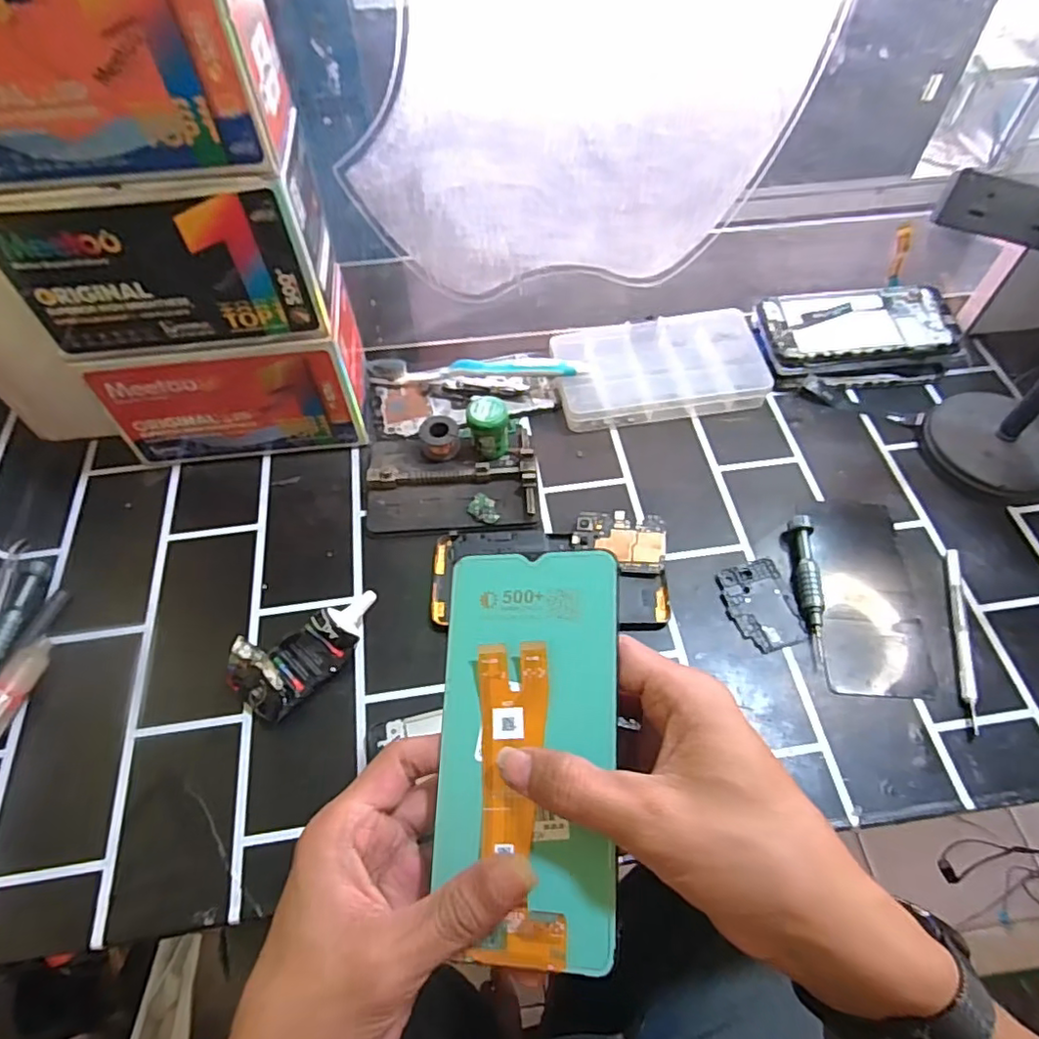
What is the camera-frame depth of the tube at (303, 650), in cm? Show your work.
Edges: (229, 654), (376, 601)
Real size across the view ≈ 10.1 cm
Apparent size = √((376 - 229)² + (654 - 601)²) = 156 px
Focal length ≈ 610 px
Distance = focal length × real size / apparent size = 610 × 10.1 / 156 = 39.5 cm
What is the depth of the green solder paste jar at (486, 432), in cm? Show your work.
Edges: (488, 395), (488, 461)
Real size across the view ≈ 5.1 cm
Apparent size = 461 - 395 = 66 px
Distance = focal length × real size / apparent size = 610 × 5.1 / 66 = 47.1 cm
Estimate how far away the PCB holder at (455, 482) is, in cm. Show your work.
Edges: (365, 487), (539, 479)
Real size across the view ≈ 13.4 cm
Apparent size = √((539 - 365)² + (487 - 479)²) = 174 px
Distance = focal length × real size / apparent size = 610 × 13.4 / 174 = 47.0 cm
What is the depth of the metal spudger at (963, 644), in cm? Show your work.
Edges: (949, 549), (973, 738)
Real size across the view ≈ 12.7 cm
Apparent size = √((973 - 949)² + (738 - 549)²) = 191 px
Distance = focal length × real size / apparent size = 610 × 12.7 / 191 = 40.6 cm
